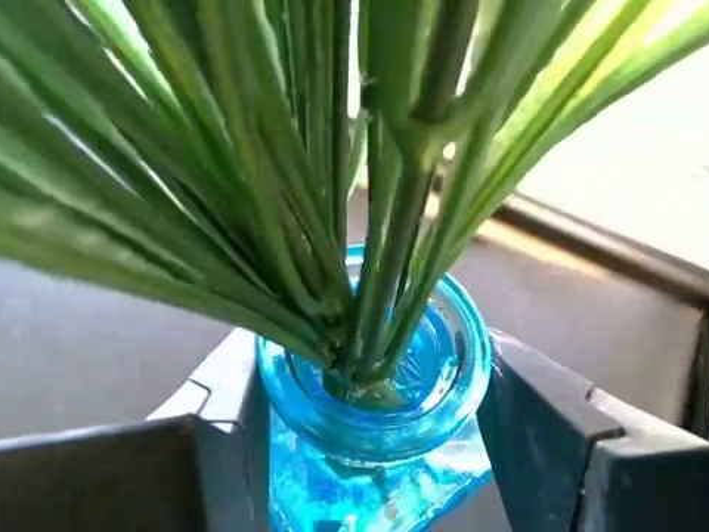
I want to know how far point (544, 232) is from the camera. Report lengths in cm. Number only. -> 29.6
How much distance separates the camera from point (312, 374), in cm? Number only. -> 8.5
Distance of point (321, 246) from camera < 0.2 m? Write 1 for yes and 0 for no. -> 1
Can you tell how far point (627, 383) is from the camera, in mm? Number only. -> 254
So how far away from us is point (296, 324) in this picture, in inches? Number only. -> 2.8
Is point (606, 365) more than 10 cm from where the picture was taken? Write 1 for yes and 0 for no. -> 1
